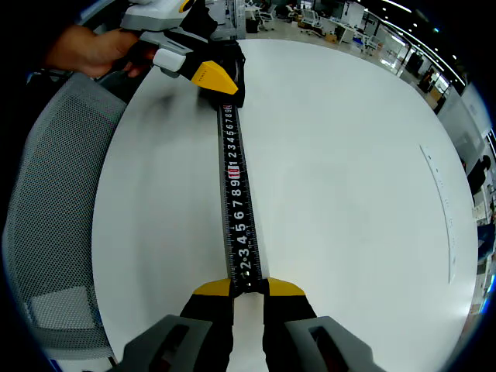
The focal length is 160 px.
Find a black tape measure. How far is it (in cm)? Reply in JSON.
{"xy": [240, 234], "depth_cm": 11.7}
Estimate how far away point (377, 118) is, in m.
0.188
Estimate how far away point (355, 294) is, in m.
0.115
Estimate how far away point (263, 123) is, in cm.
17.6
